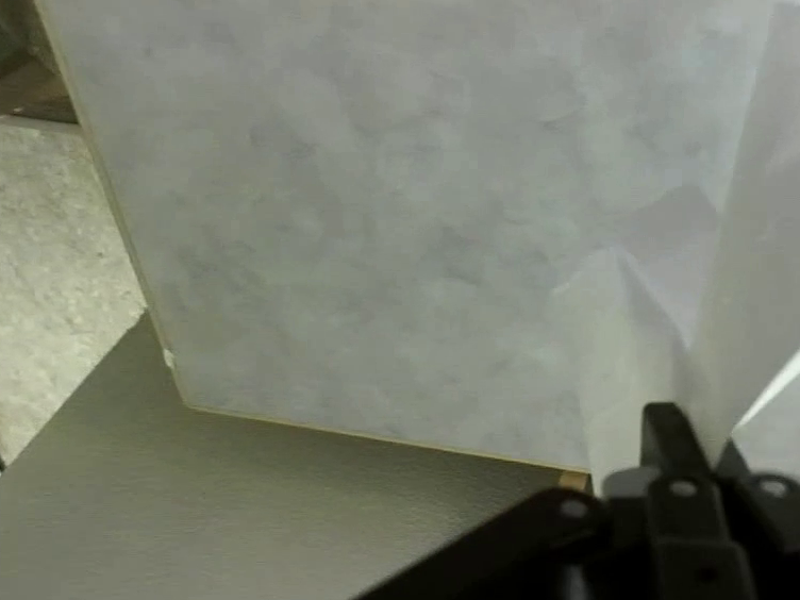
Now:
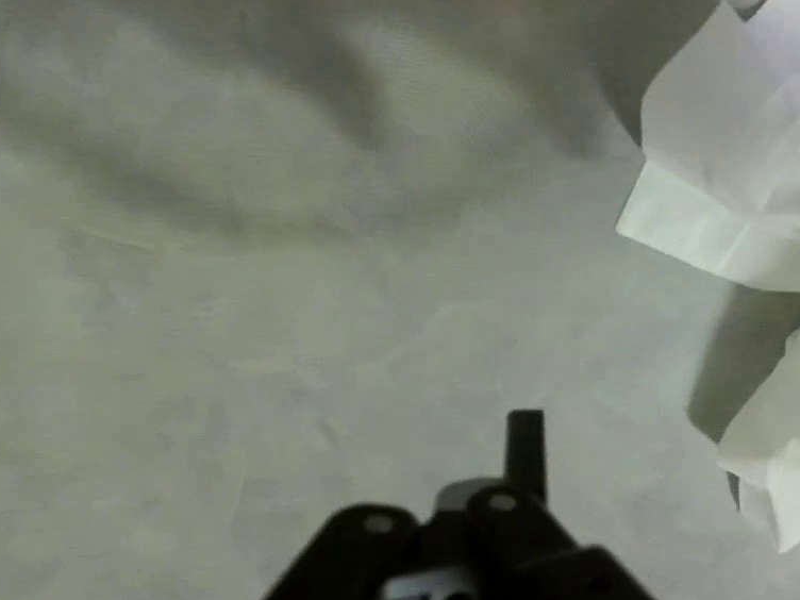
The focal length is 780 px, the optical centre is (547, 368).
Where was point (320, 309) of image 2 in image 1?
out of view
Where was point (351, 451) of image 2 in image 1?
out of view
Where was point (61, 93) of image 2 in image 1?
out of view
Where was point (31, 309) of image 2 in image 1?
out of view
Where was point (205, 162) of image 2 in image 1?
out of view
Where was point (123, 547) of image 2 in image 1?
out of view
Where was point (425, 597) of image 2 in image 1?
on the gripper
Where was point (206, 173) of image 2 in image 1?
out of view
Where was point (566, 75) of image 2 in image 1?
out of view
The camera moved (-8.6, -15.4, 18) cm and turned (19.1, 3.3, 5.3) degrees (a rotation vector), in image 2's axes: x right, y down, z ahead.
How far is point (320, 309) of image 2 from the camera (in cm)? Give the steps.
Same point in image 1: out of view, so can't triangulate
Depth by eye: about 30.0 cm
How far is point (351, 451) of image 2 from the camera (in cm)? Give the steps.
Same point in image 1: out of view, so can't triangulate
Depth by eye: about 32.2 cm
